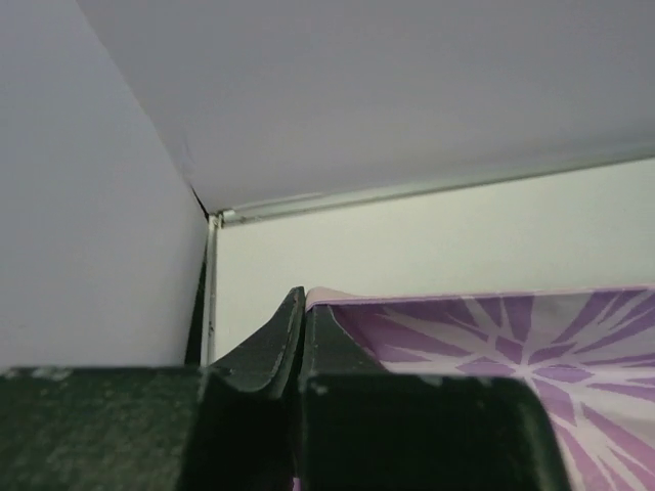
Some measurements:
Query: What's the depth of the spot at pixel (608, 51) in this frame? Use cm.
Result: Looks like 51.5 cm.
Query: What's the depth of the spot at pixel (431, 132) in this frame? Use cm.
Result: Looks like 59.6 cm.
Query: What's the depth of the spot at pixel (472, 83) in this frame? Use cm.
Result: Looks like 53.0 cm.
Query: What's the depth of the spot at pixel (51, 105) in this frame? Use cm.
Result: Looks like 33.5 cm.
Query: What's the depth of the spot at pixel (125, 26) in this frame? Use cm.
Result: Looks like 41.0 cm.
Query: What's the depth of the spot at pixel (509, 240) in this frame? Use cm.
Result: Looks like 61.6 cm.
